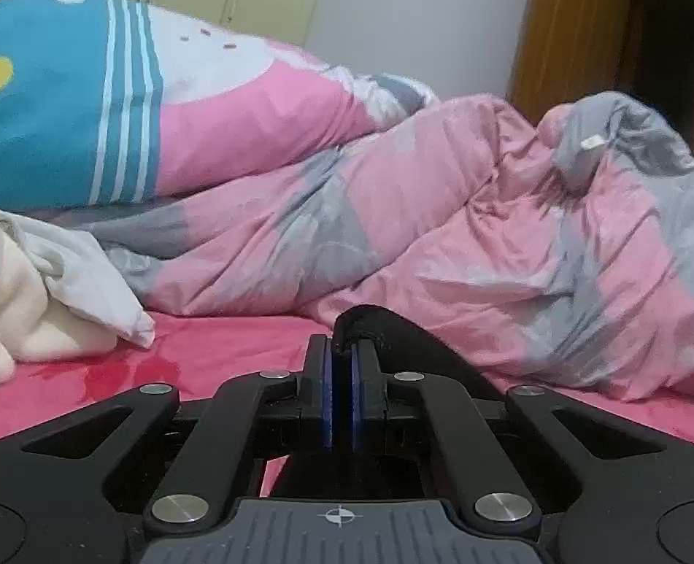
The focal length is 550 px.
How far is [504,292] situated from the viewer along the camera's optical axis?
0.624 m

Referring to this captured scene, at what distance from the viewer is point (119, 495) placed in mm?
69

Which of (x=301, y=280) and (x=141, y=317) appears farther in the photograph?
(x=301, y=280)

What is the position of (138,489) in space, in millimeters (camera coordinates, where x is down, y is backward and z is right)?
(31, -73, -31)

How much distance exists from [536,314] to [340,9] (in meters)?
2.090

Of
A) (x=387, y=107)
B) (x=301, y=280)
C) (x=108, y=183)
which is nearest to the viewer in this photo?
(x=108, y=183)

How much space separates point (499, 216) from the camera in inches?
29.77

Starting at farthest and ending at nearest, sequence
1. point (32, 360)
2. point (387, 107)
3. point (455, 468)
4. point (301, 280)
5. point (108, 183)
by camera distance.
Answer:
point (387, 107) > point (301, 280) > point (108, 183) > point (32, 360) > point (455, 468)

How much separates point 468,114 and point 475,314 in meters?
0.334

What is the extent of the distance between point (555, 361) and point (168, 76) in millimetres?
576

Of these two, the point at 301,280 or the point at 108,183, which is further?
the point at 301,280

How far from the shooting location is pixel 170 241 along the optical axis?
1.911ft

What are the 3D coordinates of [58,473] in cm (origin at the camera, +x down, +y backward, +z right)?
(2.7, -6.5, -3.9)

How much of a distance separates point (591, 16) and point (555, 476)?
278.0 centimetres

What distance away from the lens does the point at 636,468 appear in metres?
0.065

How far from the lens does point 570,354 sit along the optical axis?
60.4cm

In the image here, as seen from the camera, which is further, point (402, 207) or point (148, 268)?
point (402, 207)

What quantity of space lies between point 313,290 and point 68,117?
0.339 meters

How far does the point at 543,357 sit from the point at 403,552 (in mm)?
591

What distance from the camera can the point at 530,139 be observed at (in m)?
0.812

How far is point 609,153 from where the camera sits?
0.768 metres

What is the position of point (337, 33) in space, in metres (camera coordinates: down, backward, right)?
(-1.118, -2.294, -0.042)

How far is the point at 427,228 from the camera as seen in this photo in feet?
2.324
